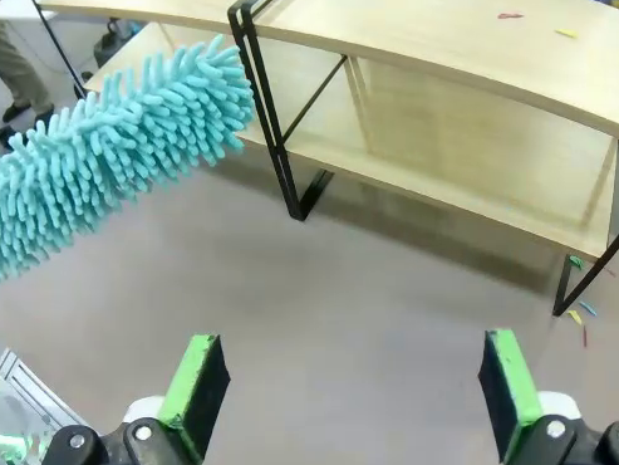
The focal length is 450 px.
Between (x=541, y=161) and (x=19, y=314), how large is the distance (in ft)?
2.760

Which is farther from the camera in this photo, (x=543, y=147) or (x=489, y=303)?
(x=489, y=303)

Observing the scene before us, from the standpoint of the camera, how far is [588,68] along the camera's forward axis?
31.9 cm

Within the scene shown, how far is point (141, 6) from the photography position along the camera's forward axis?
46.0 centimetres

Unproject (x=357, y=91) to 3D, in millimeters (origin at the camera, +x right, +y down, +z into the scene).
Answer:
(63, -190, 591)

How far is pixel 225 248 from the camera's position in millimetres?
683

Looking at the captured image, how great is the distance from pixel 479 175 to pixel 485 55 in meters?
0.183

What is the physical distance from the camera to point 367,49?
14.30 inches

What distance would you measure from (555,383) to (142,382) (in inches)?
22.05

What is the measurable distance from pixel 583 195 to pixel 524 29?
21.9cm

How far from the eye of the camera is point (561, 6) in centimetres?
36.6

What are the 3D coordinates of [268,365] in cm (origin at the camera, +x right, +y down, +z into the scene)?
(-5.6, 17.5, 58.4)

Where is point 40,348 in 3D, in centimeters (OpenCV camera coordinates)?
(-44.2, 19.0, 64.0)

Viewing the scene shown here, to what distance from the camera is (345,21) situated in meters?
0.382

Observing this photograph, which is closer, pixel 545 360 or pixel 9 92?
pixel 545 360

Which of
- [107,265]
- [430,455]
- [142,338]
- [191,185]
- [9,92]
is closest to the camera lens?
[430,455]

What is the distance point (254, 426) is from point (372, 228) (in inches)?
12.83

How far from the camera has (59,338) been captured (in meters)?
0.645

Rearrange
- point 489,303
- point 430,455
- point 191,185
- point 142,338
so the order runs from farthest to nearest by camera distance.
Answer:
point 191,185
point 142,338
point 489,303
point 430,455

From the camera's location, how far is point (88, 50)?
89.45 inches

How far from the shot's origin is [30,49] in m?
2.602

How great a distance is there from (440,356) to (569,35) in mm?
408
